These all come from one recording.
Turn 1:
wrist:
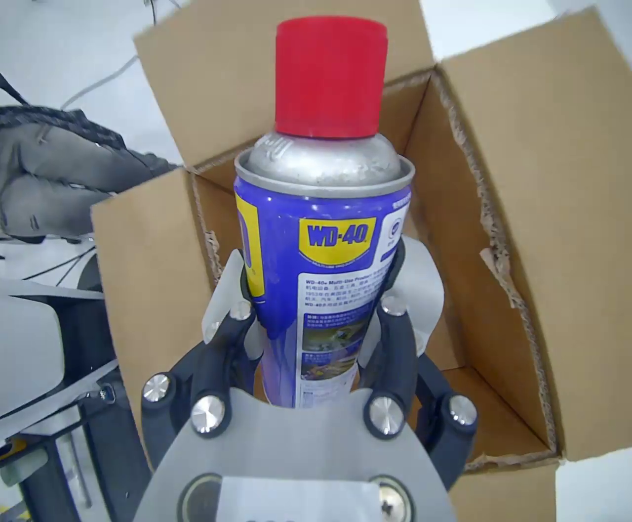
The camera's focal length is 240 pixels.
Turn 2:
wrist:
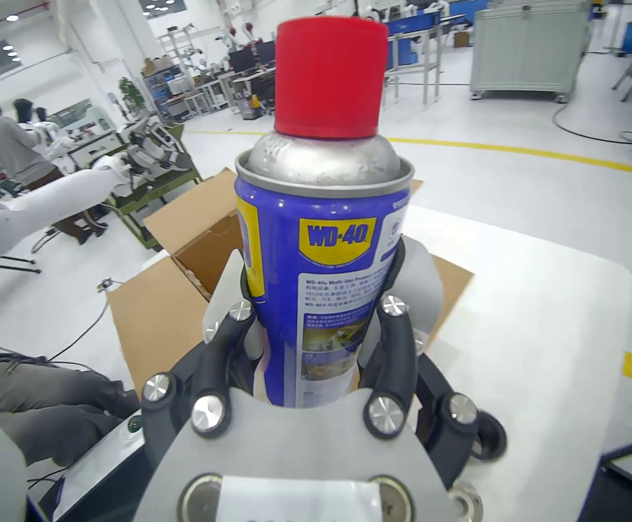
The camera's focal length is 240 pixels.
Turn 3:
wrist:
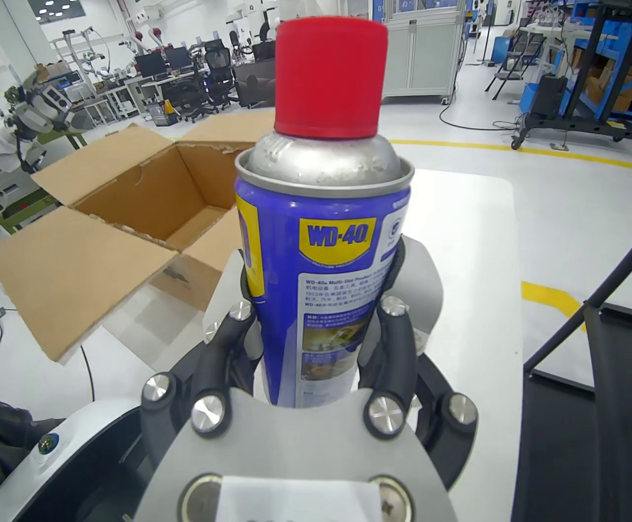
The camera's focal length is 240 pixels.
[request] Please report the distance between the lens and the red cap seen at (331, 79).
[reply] ~60 millimeters
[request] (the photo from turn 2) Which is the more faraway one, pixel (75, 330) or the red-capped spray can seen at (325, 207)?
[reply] pixel (75, 330)
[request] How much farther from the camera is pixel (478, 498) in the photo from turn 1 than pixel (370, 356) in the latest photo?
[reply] 64 millimeters
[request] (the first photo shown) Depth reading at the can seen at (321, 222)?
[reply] ~68 millimeters
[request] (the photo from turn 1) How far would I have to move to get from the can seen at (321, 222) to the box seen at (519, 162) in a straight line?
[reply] ~171 millimeters
